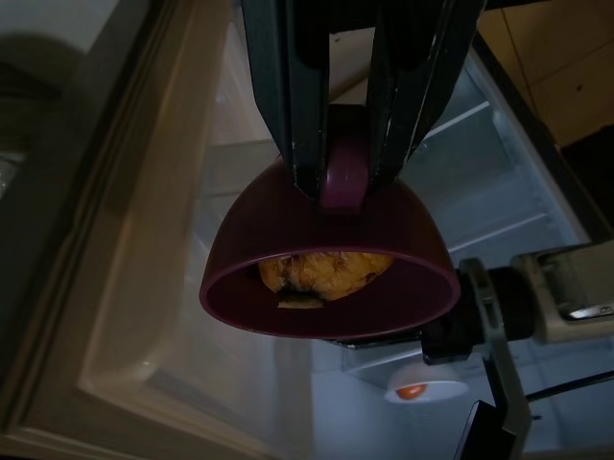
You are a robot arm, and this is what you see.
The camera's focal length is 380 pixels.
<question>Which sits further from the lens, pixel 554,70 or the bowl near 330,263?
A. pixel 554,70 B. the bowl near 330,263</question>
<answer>A</answer>
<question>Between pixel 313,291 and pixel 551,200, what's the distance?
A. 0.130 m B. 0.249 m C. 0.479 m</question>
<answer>C</answer>
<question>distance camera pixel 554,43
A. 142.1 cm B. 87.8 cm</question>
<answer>B</answer>
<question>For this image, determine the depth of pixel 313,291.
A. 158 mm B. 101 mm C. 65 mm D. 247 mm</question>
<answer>A</answer>
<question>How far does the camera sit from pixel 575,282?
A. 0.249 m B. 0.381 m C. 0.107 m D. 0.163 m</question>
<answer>A</answer>
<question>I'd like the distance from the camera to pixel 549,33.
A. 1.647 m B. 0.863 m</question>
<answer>B</answer>
